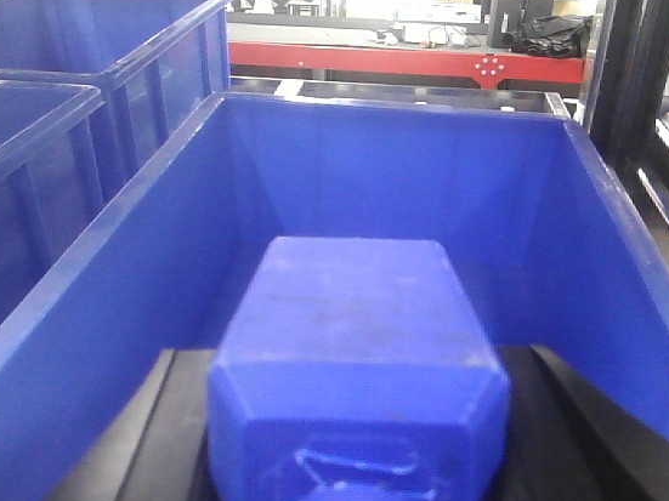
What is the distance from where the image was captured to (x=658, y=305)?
333 millimetres

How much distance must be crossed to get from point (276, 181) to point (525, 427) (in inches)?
21.71

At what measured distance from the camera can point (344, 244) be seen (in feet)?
0.370

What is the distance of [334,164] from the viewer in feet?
1.988

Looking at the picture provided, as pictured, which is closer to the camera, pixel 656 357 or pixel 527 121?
pixel 656 357

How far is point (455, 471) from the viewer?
0.251ft

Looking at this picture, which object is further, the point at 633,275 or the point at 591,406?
the point at 633,275

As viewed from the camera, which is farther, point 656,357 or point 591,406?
point 656,357

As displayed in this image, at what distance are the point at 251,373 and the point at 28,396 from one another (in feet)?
0.910

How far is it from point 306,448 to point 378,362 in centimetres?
1.4

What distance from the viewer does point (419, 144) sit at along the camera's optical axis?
0.587 m

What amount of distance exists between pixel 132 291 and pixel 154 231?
0.051 meters

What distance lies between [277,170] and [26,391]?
35.5 cm

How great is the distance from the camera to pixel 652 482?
0.231 ft

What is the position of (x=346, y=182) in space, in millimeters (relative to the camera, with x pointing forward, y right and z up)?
(615, 13, 70)

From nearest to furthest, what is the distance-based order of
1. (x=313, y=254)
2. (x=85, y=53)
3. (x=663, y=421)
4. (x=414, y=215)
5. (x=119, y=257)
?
(x=313, y=254) < (x=663, y=421) < (x=119, y=257) < (x=414, y=215) < (x=85, y=53)

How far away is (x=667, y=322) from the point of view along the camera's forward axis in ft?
1.054

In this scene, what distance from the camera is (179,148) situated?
0.484 m

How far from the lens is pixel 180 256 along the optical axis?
1.608 ft

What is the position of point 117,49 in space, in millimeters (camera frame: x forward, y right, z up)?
(1002, -359, 334)

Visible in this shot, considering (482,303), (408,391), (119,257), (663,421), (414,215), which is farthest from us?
(414,215)

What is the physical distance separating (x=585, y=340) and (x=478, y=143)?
0.742ft

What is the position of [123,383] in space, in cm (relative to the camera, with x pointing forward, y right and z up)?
(40.7, -13.8, -8.8)
